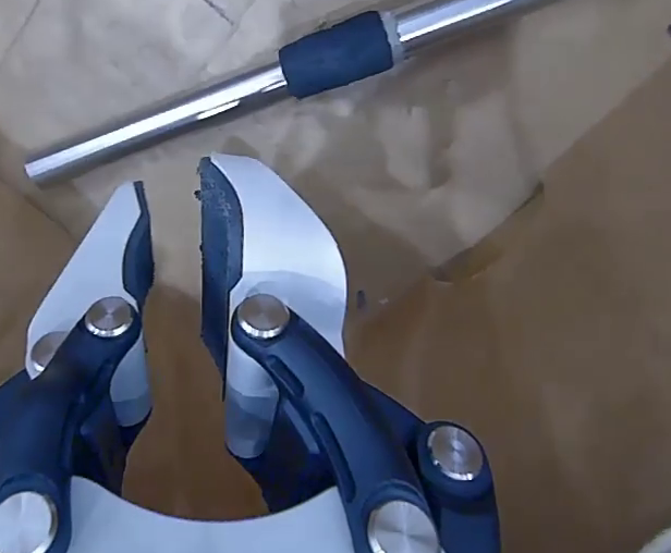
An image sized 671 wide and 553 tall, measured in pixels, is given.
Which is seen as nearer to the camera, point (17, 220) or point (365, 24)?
point (365, 24)

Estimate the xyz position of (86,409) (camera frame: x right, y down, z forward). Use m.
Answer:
(-0.038, 0.021, 0.077)

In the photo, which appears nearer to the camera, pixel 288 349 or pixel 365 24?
pixel 288 349

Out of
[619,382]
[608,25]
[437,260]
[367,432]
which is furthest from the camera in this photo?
[437,260]

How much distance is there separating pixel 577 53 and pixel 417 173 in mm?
64

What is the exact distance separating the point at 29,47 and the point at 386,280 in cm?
15.7

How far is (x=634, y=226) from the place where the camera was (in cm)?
15.7

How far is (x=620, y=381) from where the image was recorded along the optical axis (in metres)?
0.139

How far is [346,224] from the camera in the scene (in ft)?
0.648

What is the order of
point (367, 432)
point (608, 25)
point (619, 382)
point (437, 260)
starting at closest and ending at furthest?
point (367, 432), point (619, 382), point (608, 25), point (437, 260)

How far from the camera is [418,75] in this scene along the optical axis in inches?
6.81

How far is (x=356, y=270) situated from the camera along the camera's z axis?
20.6 cm

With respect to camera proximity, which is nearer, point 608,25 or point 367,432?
point 367,432

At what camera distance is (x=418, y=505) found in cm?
7.7

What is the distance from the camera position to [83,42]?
161 millimetres

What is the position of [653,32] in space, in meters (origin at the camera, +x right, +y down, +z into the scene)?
(0.101, -0.076, 0.170)

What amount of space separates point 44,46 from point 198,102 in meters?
0.061

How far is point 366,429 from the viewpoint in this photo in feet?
0.266

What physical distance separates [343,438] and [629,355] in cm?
9.1

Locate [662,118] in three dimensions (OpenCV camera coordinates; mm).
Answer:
(98, -47, 168)

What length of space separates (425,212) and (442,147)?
0.025 m

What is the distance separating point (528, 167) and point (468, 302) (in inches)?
2.01

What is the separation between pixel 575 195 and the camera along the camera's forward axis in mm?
179
